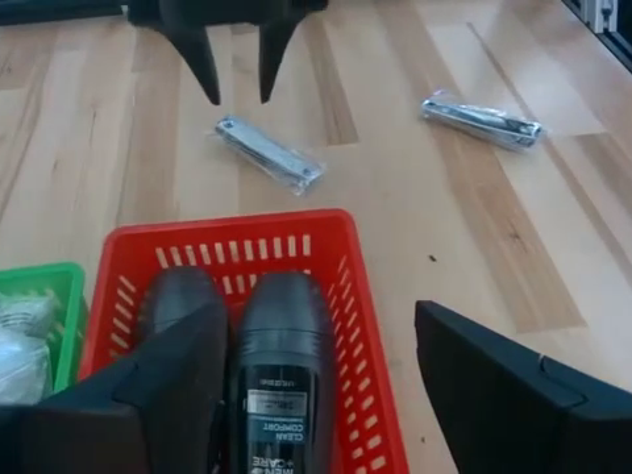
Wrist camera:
[request] How far are the spot at pixel (579, 452) and the red bin at pixel (333, 257) from each other? Answer in cm.
[reply] 14.9 centimeters
[request] How far are the spot at pixel (627, 196) and the spot at pixel (19, 158) from each other? Answer in cm.
[reply] 41.6 centimeters
[request] How far are the spot at pixel (328, 67) and the spot at pixel (4, 52) from each other? Answer in cm.
[reply] 30.1 centimeters
[request] How far are the spot at pixel (291, 253) and the spot at pixel (252, 399) from each other? Answer in cm.
[reply] 7.0 centimeters
[request] Is the spot at pixel (579, 452) nearer to the point the photo was taken from than the spot at pixel (291, 253)? Answer yes or no.
[reply] yes
[request] Guess how far the red bin at pixel (333, 257) is from the lens. Answer in cm.
[reply] 20.2 centimeters
[request] Depth to the spot at pixel (627, 196), please. Answer in cm.
[reply] 28.2 centimeters
[request] camera to the spot at pixel (252, 399) distance pls
Answer in cm.
[reply] 16.9 centimeters
